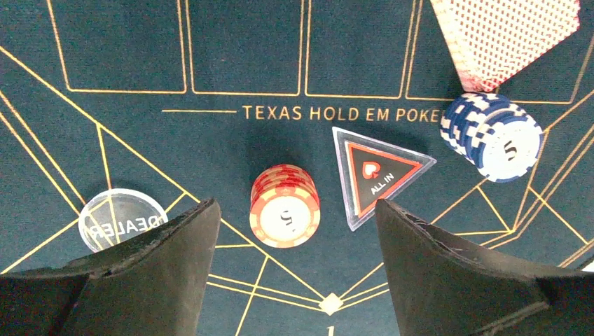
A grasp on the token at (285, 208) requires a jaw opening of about 1.5 inches.
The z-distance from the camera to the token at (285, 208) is 6.6 inches.
